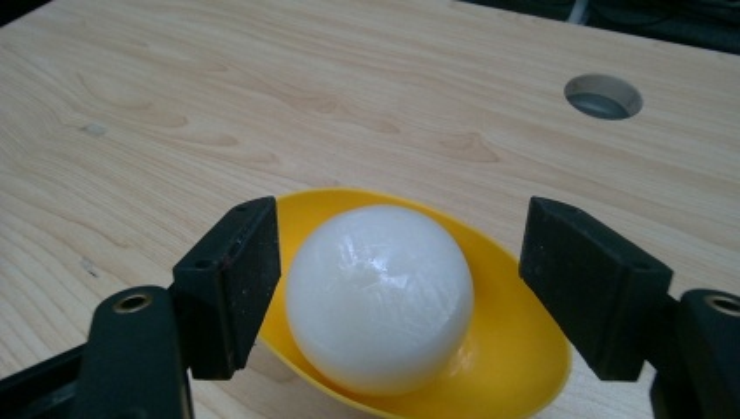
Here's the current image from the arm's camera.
- Distance of the white ball @ 379,295 relative to the yellow bowl @ 515,348? Give it in centimeters. Digits only.
= 5.3
- Distance of pixel 636,311 relative to pixel 651,294? Give it in centimeters. Digits only.
= 0.4
- Distance of pixel 280,126 relative to pixel 173,84? Give it in centimeters. Digits only.
= 11.4
- Distance of pixel 140,229 relative to pixel 494,217? Give it in centimeters. Digits only.
= 20.8
- Along the viewing direction, how far away is pixel 651,294? Give it in centimeters. Digits only.
= 6.8
- How far from the camera would you say the white ball @ 379,295 is? Give it in centimeters. Digits only.
= 12.1
- What's the distance to the yellow bowl @ 515,348 from the camera position? Give it in centimeters. Digits only.
= 13.1
- Need depth of pixel 280,126 from the camera. Give it in centimeters. Digits only.
= 27.0
